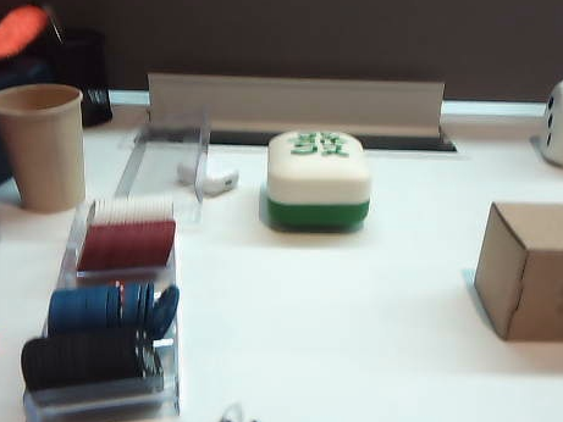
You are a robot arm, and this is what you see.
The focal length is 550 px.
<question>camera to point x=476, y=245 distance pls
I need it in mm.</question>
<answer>449 millimeters.</answer>
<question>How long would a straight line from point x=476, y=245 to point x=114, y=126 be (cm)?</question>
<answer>44.9 centimeters.</answer>
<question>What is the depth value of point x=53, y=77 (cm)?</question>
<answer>61.6 centimeters.</answer>
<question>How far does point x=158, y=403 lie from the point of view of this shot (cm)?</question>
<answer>28.8 centimeters.</answer>
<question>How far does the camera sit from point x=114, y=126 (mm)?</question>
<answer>680 millimeters.</answer>
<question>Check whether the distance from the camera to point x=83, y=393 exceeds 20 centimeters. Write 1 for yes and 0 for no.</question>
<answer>1</answer>
